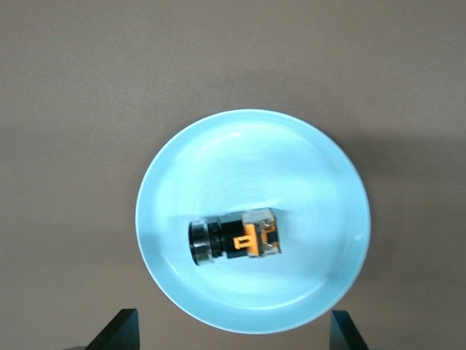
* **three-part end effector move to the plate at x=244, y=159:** 0.00 meters to the right, 0.09 meters up, 0.10 meters forward
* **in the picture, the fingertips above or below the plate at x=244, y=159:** below
